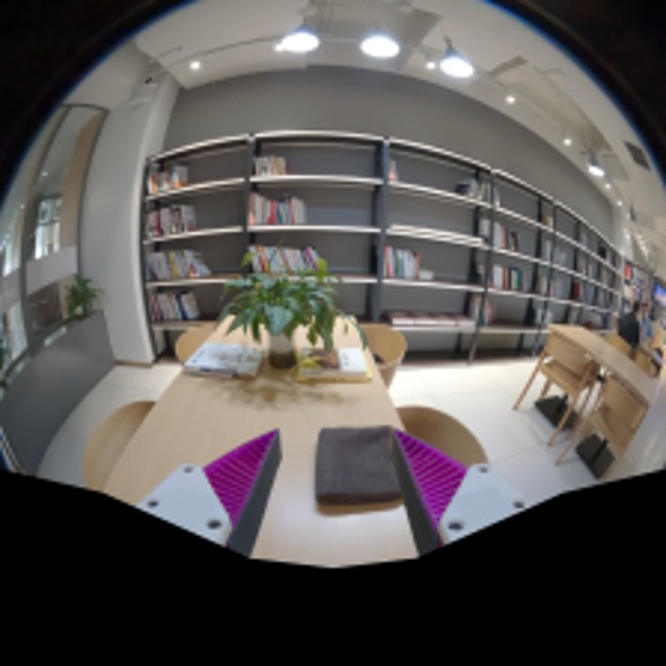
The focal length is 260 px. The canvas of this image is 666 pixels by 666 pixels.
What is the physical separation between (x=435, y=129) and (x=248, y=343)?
99.71 inches

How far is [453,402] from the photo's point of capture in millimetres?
1884

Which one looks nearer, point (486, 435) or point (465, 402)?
point (486, 435)

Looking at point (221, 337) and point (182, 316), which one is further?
point (182, 316)

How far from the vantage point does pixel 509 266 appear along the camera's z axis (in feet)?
7.695

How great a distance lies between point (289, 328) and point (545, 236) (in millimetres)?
3241

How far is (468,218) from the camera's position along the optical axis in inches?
84.78

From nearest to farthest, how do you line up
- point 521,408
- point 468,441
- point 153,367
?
1. point 468,441
2. point 521,408
3. point 153,367

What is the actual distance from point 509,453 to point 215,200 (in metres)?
3.085

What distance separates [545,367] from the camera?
1481 millimetres

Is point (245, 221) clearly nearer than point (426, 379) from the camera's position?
Yes

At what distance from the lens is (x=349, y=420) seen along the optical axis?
0.620m

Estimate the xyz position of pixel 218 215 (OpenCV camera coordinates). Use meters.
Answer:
(-1.037, -1.051, 2.013)

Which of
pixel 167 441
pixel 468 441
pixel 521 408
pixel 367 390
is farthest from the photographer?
pixel 521 408

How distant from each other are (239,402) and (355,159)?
2.169m

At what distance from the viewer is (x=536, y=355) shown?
264.0 centimetres

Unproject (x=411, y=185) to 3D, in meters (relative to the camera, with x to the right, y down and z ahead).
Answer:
(0.623, -1.166, 1.772)

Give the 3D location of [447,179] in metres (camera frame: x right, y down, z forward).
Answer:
(1.086, -1.453, 1.994)

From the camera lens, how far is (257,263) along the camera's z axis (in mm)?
2066

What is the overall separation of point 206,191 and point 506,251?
286.1cm

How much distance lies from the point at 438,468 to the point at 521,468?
5.751ft

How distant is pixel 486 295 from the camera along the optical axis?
2.145 m

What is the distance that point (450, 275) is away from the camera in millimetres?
2383
